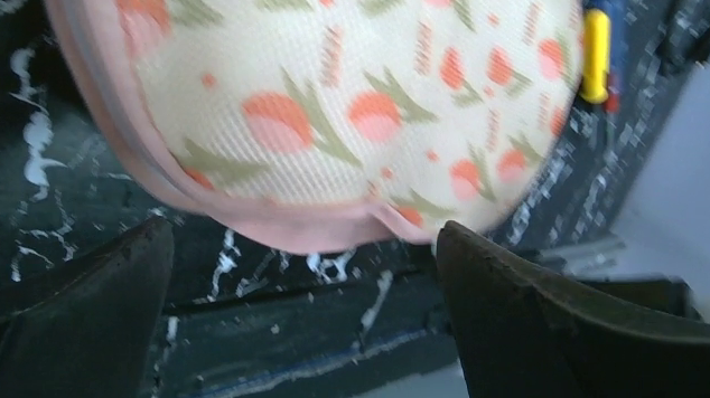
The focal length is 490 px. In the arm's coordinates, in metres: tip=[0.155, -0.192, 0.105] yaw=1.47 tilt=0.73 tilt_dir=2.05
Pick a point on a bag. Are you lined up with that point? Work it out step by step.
Bag: at (320, 43)
Where the gripper would land if lowered straight down: (249, 185)
Gap right in the picture ≈ 0.038 m
Gap up in the picture ≈ 0.044 m
Picture right, in the arm's axes = (cos(yaw), sin(yaw)) = (cos(1.47), sin(1.47)) = (0.101, 0.995)
Picture up, in the arm's axes = (-sin(yaw), cos(yaw)) = (-0.995, 0.101)
Move = gap right × picture right + gap up × picture up = 0.038 × (0.101, 0.995) + 0.044 × (-0.995, 0.101) = (-0.040, 0.042) m
New position = tip + move = (0.155, -0.192) + (-0.040, 0.042) = (0.115, -0.150) m
Distance to move = √((-0.040)² + 0.042²) = 0.058 m
Lined up (within 0.02 m)? 0.058 ≥ 0.02, so no
